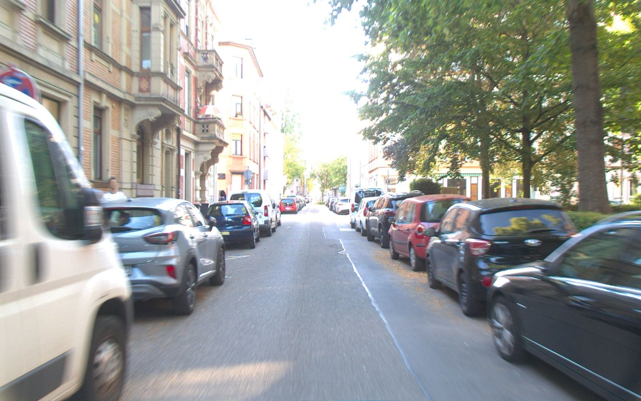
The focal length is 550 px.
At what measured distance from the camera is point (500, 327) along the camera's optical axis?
568 centimetres

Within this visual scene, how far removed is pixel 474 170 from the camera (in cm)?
4691

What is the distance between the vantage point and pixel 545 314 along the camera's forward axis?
4.60 metres

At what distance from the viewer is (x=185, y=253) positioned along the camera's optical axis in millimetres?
7187

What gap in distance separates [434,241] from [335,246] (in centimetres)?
754

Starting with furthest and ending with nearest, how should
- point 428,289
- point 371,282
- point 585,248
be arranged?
point 371,282, point 428,289, point 585,248

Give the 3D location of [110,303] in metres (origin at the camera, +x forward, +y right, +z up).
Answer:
(4.25, -1.61, -0.75)

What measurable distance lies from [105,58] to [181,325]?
11.9 metres

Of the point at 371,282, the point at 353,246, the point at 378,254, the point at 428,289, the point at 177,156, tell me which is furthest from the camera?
the point at 177,156

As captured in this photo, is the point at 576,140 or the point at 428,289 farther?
the point at 576,140

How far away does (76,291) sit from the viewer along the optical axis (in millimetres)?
3537

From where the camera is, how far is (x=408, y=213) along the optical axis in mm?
13168

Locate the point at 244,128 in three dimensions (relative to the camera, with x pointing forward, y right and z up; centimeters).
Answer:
(4984, -687, 616)

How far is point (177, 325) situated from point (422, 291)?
4220 mm

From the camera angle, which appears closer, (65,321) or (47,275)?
(47,275)

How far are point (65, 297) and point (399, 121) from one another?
20.1m

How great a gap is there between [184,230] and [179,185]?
1825cm

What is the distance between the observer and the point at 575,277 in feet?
14.2

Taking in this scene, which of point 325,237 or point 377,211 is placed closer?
point 377,211

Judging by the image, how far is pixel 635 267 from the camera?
11.8 ft

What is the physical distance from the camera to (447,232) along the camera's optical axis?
8.98 metres

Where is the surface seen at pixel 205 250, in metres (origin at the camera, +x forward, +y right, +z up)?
(8.56, -1.77, -0.73)

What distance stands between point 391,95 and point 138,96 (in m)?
14.0
